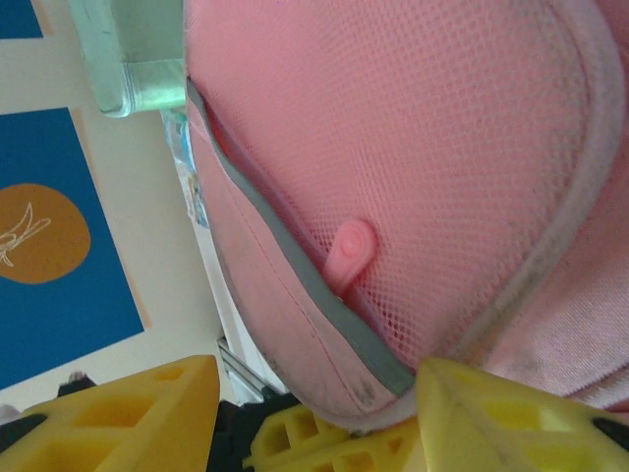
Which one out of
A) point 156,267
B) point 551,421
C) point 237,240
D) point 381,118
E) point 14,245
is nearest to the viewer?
point 551,421

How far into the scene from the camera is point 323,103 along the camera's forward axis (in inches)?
5.35

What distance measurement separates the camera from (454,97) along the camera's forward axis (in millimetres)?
98

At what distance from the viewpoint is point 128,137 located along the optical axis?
0.689m

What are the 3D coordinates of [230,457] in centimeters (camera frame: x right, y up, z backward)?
(-3.0, -8.2, -14.1)

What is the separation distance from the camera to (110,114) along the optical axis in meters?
0.529

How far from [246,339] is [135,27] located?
47.0 centimetres

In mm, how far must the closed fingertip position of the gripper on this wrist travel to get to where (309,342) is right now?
56

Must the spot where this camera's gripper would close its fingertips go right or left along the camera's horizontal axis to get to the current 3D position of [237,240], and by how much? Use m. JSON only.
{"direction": "left", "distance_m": 0.037}

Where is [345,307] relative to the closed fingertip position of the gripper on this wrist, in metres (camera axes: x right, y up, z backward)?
(0.010, 0.009, -0.041)

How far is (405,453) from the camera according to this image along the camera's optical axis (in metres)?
0.129

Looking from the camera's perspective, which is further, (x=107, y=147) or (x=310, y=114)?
(x=107, y=147)

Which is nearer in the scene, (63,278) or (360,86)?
(360,86)

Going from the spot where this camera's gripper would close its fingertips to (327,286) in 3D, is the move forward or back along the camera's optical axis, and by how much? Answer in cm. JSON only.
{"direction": "forward", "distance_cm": 4.8}

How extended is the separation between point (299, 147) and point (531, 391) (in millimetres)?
112

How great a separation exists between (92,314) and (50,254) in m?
0.125

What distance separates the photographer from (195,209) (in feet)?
2.115

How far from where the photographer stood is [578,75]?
7.7 cm

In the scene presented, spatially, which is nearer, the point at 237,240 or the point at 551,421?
the point at 551,421

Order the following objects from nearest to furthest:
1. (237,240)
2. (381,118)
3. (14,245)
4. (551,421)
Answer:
1. (551,421)
2. (381,118)
3. (237,240)
4. (14,245)

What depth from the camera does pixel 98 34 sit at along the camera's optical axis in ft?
1.481

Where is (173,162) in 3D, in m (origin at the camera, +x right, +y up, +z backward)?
(-0.265, 0.139, -0.732)

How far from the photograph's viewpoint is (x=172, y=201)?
73.7cm

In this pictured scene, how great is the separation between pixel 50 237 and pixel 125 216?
119 mm

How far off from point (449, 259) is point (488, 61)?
0.050 meters

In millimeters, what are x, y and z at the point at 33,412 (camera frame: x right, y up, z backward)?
(-47, -30, -65)

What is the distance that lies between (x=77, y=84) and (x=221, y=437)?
0.695m
